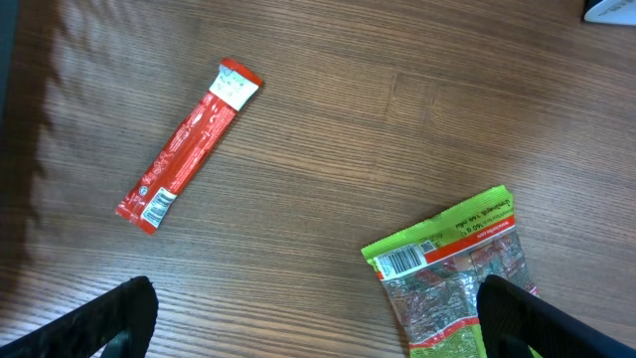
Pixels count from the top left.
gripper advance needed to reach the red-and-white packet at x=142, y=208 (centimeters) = 14.6
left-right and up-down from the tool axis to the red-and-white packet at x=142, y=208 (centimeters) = left by 13.9, down by 6.0
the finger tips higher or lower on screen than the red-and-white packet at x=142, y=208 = lower
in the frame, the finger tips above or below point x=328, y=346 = above
